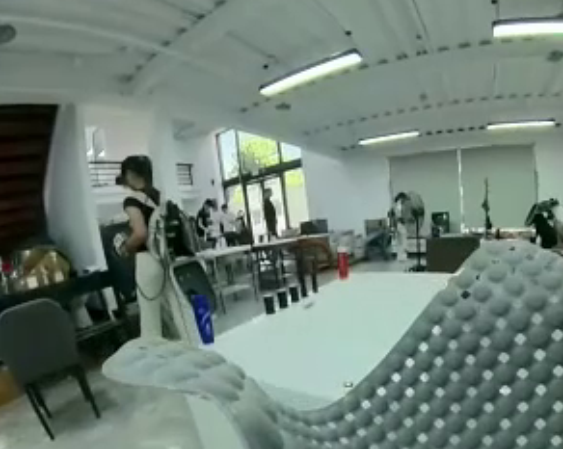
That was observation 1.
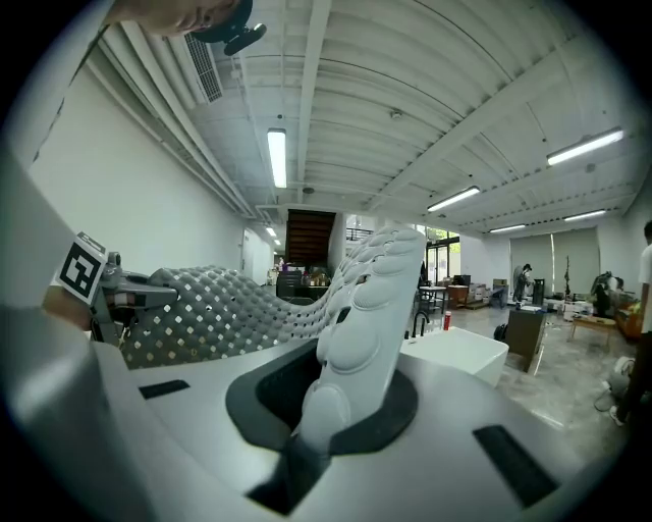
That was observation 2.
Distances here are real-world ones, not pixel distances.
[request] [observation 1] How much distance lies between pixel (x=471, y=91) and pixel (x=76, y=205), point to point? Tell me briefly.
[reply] The straight-line distance between pixel (x=471, y=91) and pixel (x=76, y=205) is 5.35m.
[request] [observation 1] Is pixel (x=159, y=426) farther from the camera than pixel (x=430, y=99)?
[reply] No.
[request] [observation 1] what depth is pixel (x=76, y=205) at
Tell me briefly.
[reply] In camera coordinates, pixel (x=76, y=205) has a depth of 2.91m.
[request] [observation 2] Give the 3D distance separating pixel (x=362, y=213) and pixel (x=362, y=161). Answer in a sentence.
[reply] In the real scene, pixel (x=362, y=213) and pixel (x=362, y=161) are separated by 1.57m, point to point.
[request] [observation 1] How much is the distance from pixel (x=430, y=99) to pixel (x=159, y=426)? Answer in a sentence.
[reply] A straight line from pixel (x=430, y=99) to pixel (x=159, y=426) would be 5.30m long.
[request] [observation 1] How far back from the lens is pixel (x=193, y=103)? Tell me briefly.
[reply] From the lens, pixel (x=193, y=103) is about 3.87m away.
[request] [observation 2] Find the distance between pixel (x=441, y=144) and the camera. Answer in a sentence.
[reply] The distance between the camera and pixel (x=441, y=144) comes out to 1.33m.
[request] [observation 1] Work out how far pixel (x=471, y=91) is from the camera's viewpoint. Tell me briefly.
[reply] The estimated depth of pixel (x=471, y=91) from the camera is 3.99m.
